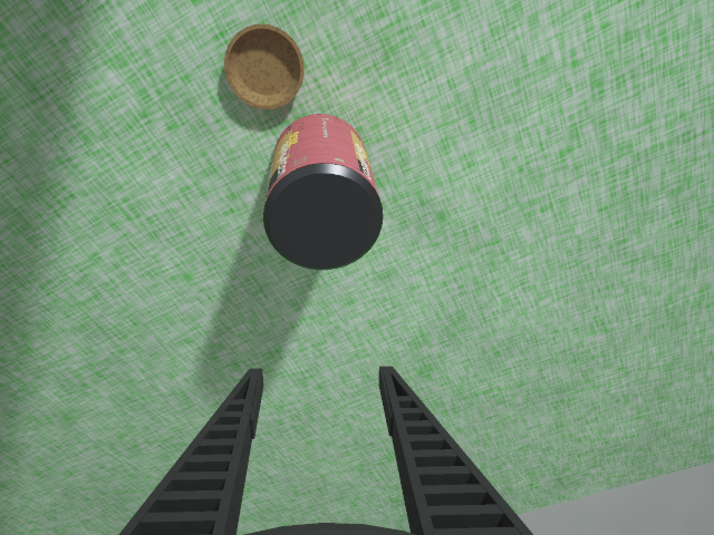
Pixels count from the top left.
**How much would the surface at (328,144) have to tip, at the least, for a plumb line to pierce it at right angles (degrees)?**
90°

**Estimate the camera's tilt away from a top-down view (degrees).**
34°

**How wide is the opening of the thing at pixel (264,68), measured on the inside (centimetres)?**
5.1cm

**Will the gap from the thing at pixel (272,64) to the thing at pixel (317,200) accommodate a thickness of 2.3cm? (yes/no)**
no

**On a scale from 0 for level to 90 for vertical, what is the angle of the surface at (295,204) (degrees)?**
0°

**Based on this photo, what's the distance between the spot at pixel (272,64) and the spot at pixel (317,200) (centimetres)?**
12.5cm

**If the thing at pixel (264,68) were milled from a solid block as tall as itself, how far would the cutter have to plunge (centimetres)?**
0.8cm

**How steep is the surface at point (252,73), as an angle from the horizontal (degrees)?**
0°

